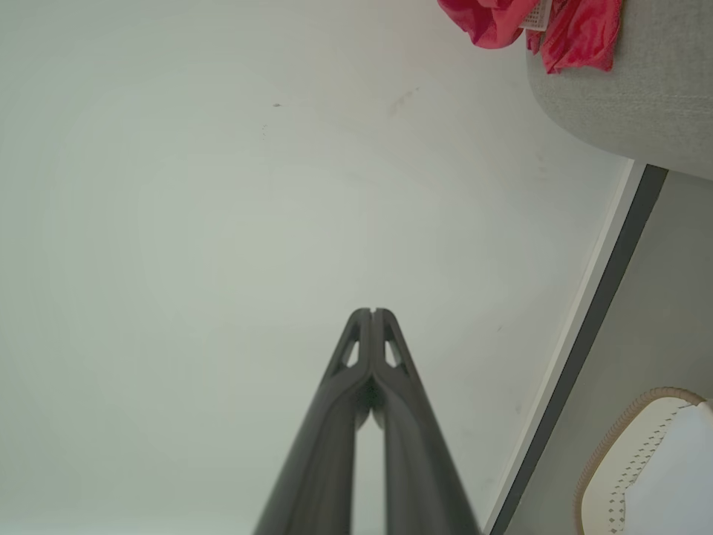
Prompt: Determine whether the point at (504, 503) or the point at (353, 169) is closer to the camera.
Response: The point at (353, 169).

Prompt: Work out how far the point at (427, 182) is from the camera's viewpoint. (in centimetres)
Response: Roughly 55.1 centimeters.

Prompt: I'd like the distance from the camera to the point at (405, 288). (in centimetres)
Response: Roughly 62.3 centimeters.

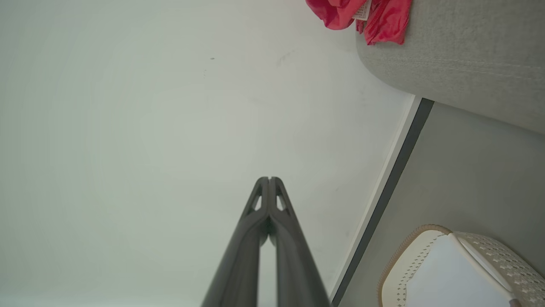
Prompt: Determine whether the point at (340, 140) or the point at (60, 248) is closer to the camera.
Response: The point at (340, 140).

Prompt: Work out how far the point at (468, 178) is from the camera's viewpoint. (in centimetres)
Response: Roughly 46.4 centimeters.

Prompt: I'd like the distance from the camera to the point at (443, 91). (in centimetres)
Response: Roughly 22.9 centimeters.

